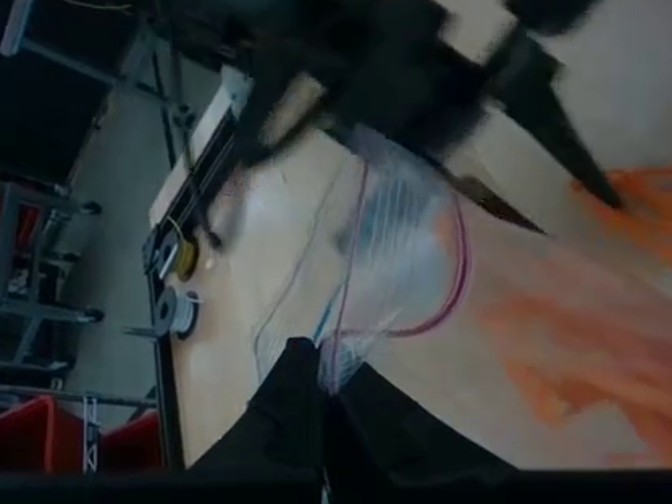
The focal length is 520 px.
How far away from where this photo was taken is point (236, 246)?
25.04 inches

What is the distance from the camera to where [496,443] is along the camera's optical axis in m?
0.322

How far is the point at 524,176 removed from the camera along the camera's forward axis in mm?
357

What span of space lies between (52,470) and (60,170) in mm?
3702

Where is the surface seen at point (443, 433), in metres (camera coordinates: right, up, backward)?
(0.014, -0.023, -0.068)

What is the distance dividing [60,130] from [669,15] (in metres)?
4.506

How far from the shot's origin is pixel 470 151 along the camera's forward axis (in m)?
0.397

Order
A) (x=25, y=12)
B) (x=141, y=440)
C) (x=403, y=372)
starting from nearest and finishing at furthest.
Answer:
(x=403, y=372) → (x=141, y=440) → (x=25, y=12)

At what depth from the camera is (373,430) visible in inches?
2.71

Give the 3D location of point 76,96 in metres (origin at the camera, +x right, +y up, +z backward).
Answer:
(-2.038, 1.230, -3.936)

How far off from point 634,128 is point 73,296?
417.0 centimetres

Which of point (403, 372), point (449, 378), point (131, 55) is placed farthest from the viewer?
point (131, 55)

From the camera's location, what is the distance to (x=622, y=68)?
0.327 m

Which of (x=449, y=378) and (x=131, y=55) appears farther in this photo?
(x=131, y=55)

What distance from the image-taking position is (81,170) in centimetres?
451.4

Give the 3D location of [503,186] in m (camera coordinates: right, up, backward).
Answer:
(0.111, 0.044, -0.368)

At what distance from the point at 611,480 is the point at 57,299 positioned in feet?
14.111

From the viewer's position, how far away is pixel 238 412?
539mm

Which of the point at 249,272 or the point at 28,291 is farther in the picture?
the point at 28,291

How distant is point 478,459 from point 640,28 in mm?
344

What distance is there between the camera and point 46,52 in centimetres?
237.5

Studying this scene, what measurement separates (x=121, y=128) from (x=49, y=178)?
34.43 inches
